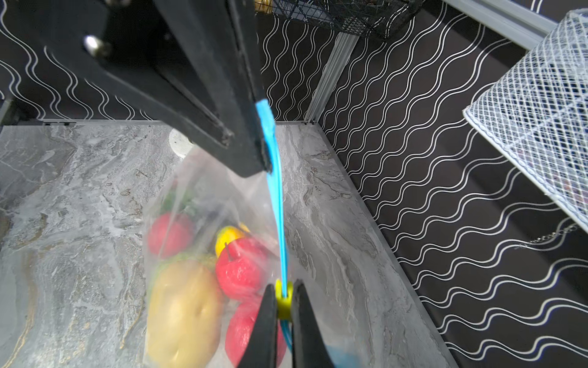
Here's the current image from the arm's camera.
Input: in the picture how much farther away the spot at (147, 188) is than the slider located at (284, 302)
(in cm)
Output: 31.4 cm
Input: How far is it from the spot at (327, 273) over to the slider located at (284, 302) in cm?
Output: 36.0 cm
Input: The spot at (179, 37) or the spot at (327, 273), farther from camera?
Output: the spot at (327, 273)
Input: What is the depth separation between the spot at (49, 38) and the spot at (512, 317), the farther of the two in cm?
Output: 27.0 cm
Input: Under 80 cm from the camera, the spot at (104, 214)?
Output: yes
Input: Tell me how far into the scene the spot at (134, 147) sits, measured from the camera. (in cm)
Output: 44.1 cm
